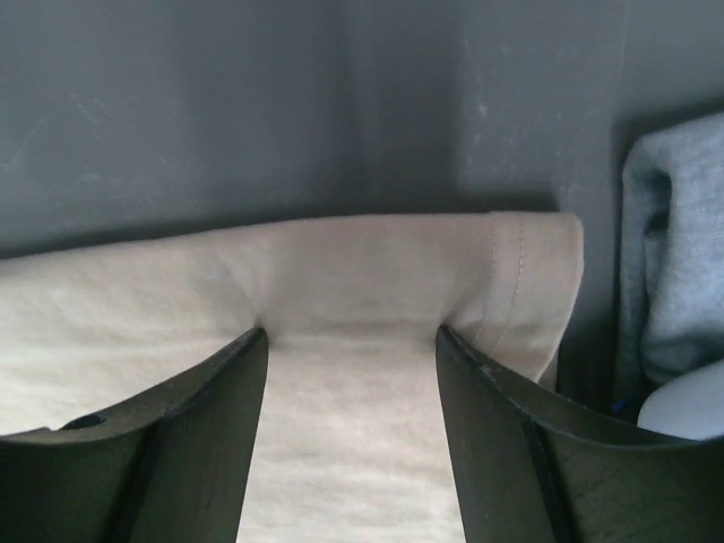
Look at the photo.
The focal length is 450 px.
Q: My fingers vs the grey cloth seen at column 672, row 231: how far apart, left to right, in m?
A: 0.080 m to the right
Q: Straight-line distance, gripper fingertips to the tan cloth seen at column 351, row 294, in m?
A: 0.018 m
